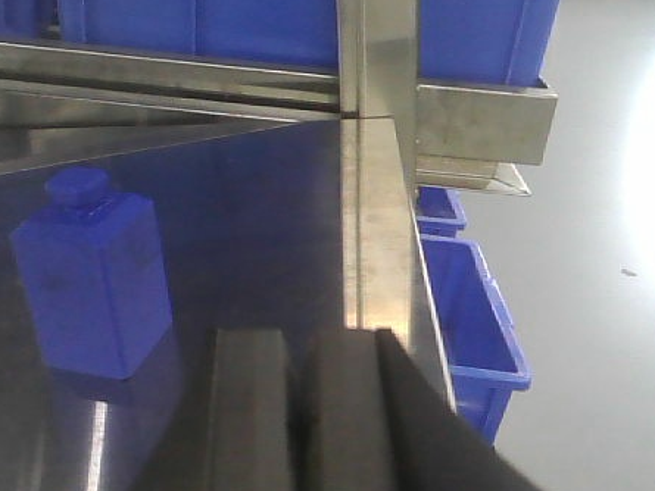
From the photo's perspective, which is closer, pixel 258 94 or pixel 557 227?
pixel 258 94

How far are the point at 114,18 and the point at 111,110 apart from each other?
9.1 centimetres

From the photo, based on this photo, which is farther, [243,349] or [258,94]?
[258,94]

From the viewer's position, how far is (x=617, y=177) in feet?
6.732

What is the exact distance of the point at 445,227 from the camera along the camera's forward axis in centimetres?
122.9

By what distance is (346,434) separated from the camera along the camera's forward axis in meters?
0.093

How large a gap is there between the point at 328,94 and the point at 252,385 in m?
0.544

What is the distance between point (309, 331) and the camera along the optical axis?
346mm

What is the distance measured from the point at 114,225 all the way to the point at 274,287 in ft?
0.358

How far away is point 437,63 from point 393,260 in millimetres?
297

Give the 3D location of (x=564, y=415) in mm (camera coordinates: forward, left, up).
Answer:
(1296, -405, -289)

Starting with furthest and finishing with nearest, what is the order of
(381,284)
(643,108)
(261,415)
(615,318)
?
(643,108) → (615,318) → (381,284) → (261,415)

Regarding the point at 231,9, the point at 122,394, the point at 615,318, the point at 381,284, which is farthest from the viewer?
the point at 615,318

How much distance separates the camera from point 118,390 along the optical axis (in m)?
0.312

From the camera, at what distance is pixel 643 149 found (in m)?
2.200

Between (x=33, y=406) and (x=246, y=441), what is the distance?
9.82 inches

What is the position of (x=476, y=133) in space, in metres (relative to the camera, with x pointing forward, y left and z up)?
(0.636, -0.131, 0.099)

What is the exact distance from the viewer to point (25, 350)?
339mm

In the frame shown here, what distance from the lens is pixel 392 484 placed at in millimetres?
86

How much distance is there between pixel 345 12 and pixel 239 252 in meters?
0.239

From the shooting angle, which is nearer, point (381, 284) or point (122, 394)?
point (122, 394)

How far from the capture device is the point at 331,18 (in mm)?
614

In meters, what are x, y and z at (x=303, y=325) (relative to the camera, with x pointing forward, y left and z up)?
(0.350, 0.011, -0.038)
